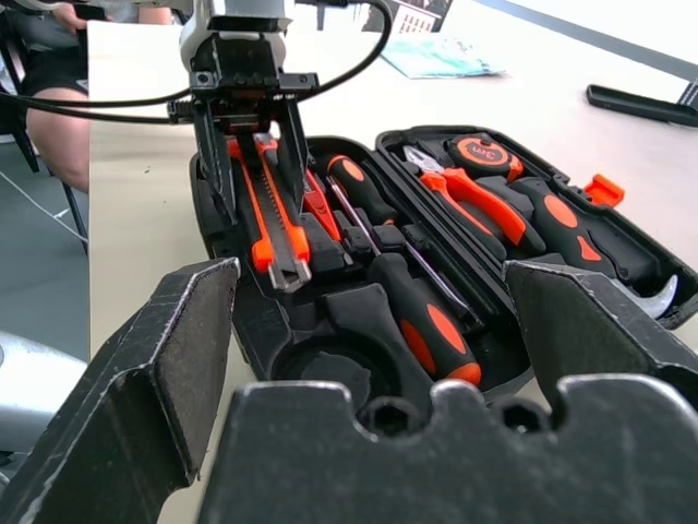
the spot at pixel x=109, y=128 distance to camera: 15 inches
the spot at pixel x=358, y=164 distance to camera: 14 inches
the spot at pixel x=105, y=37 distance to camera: 22 inches
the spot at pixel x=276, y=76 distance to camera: 9 inches
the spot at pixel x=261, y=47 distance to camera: 10 inches
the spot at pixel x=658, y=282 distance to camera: 11 inches
